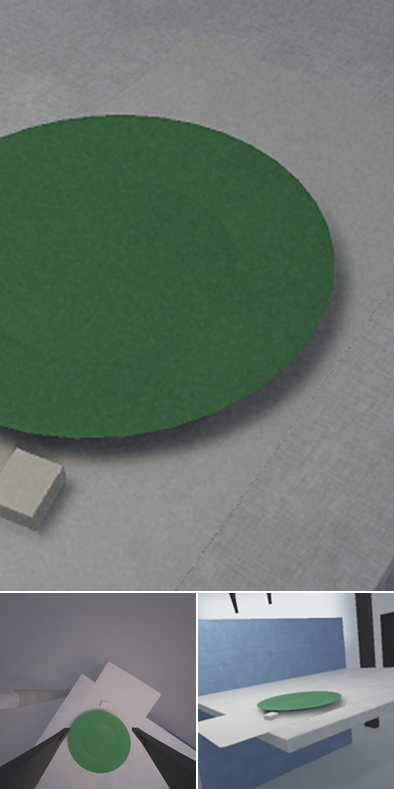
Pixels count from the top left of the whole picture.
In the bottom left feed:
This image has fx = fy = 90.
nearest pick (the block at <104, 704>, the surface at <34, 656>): The block at <104, 704>.
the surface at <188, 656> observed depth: 92.4 cm.
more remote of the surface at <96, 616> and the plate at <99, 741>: The surface at <96, 616>.
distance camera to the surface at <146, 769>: 39.1 cm.
